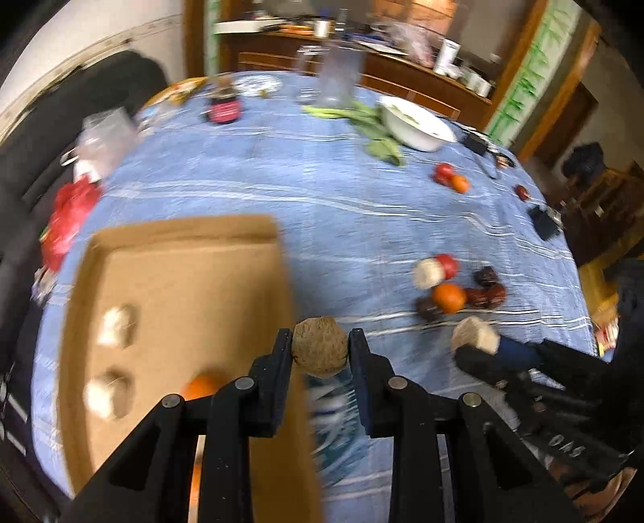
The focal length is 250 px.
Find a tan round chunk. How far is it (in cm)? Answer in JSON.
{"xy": [318, 349], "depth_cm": 10.7}
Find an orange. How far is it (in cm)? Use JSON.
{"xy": [448, 297], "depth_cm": 21.8}
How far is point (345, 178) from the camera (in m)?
0.307
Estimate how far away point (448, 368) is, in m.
0.207
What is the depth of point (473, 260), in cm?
28.2
